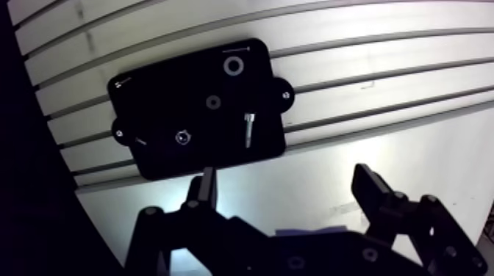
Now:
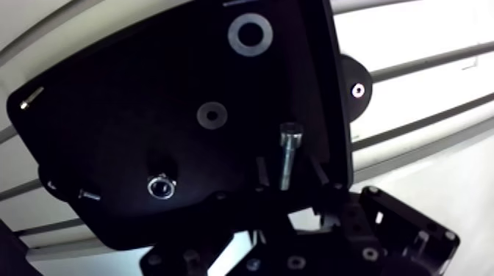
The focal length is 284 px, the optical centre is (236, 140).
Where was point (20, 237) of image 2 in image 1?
[74, 177]
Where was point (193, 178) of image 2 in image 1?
[200, 135]
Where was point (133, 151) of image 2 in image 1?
[171, 117]
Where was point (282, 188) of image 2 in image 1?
[247, 146]
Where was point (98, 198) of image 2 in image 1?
[145, 143]
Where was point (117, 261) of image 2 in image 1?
[143, 193]
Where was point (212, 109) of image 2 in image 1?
[213, 99]
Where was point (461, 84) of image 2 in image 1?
[360, 98]
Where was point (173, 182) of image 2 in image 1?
[190, 135]
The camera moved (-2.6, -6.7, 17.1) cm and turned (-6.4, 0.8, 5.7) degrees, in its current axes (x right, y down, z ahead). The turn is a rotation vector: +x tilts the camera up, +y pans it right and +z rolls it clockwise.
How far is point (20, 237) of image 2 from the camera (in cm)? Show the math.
In image 1: (74, 177)
Lens distortion: too large to triangulate
Estimated depth ≈ 23.1 cm
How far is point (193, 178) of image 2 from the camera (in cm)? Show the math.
In image 1: (200, 135)
Lens distortion: small
With the camera's turn undone = (200, 135) rotated by (6.4, -0.8, -5.7) degrees = (194, 107)
Parallax in y = 107 - 178 = -71 px
Pixels from centre = 107 - 140 = -33 px
Depth = (focal length * move down - pixels from centre * move ahead) / parallax = (284 * (-6.7) - (-33) * 17.1) / (-71) = (-1902.8 - (-564.3)) / (-71) = -1338.5 / (-71) = 18.9 cm
